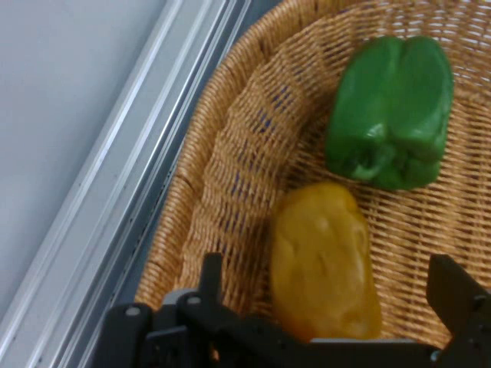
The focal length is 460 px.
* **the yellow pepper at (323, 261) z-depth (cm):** 23.6
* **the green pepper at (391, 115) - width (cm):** 5.9
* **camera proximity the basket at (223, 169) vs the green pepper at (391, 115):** green pepper
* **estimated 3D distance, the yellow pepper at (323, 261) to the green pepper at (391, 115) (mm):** 84
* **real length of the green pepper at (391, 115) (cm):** 8.7
